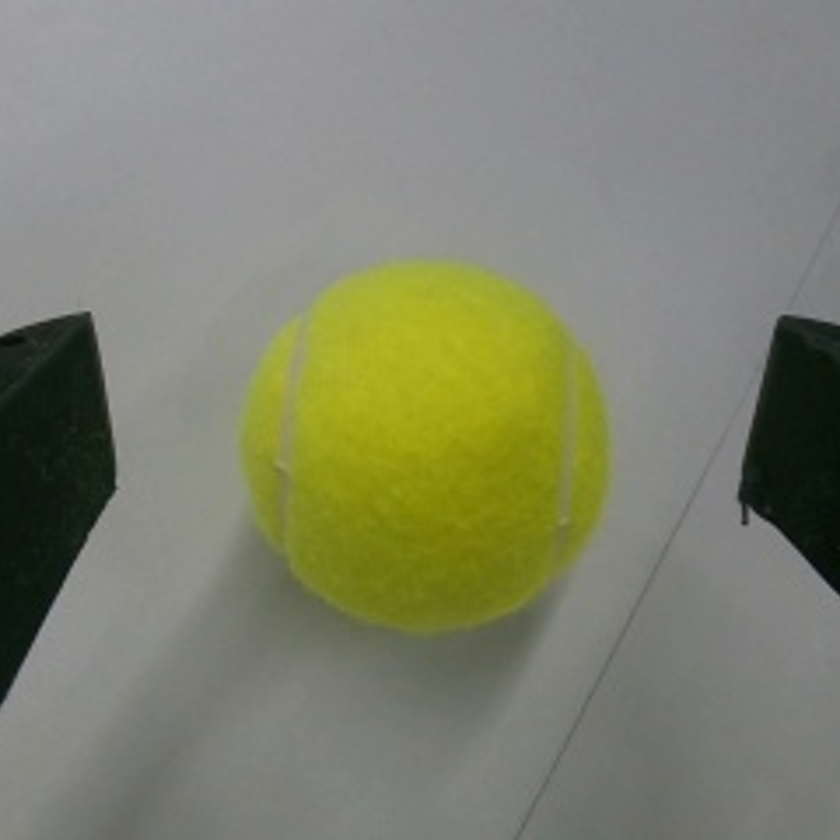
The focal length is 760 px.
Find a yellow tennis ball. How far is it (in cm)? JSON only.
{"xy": [425, 449], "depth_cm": 10.9}
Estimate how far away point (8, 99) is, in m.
0.203
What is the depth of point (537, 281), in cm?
20.5
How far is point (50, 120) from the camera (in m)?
0.202
